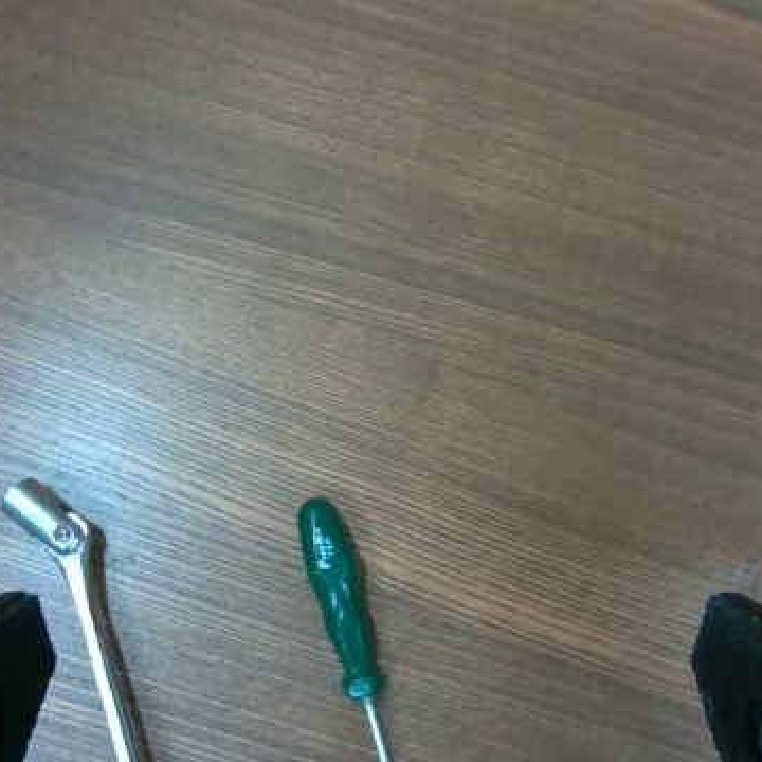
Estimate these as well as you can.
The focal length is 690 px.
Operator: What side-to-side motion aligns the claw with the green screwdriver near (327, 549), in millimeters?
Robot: left 19 mm
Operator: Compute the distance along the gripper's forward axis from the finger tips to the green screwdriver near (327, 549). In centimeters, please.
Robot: 13.4 cm
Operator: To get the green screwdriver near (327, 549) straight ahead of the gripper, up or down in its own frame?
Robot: down
